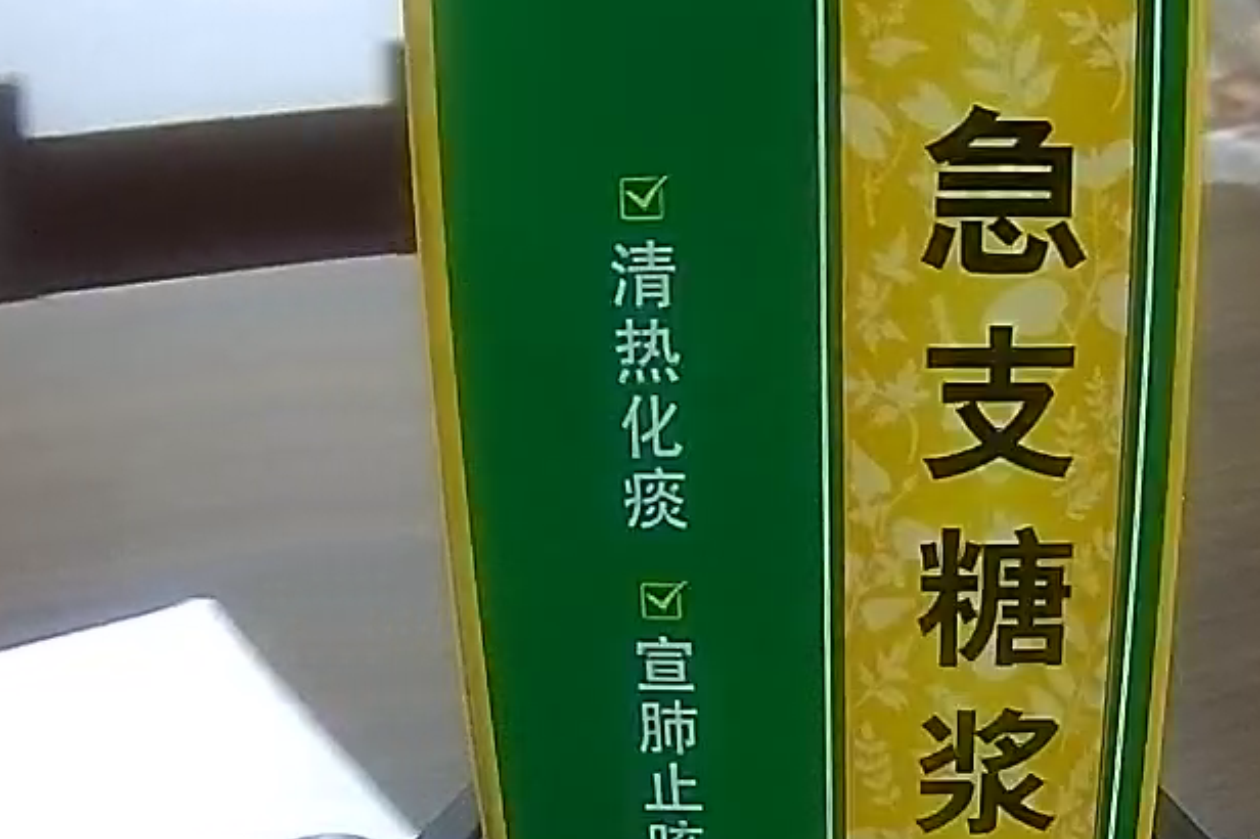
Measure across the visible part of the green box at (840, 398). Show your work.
Real span ≈ 4.6 cm
Edge pixels: (438, 398), (1183, 398)
Apparent span = 1183 − 438 = 745 px
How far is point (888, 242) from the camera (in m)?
0.091
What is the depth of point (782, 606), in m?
0.099
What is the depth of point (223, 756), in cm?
29.2
